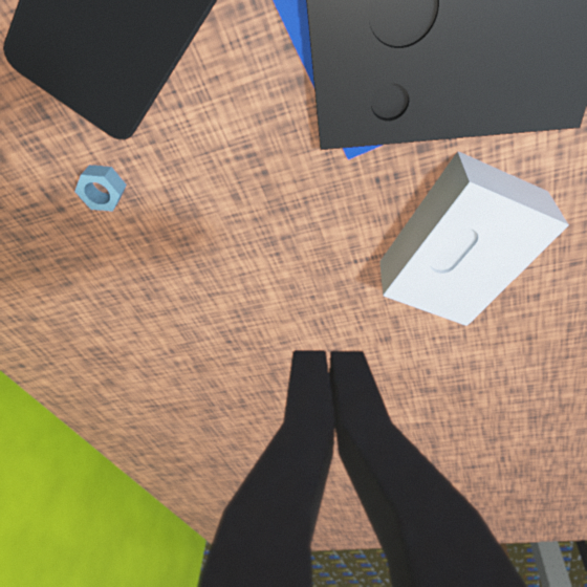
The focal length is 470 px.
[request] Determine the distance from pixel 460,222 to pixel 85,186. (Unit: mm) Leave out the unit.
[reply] 235
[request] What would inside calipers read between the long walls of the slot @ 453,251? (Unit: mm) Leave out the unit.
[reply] 17
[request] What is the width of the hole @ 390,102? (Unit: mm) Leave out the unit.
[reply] 20
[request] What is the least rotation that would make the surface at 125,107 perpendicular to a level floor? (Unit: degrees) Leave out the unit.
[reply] 90
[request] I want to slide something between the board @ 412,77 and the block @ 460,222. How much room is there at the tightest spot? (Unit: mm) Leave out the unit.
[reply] 13
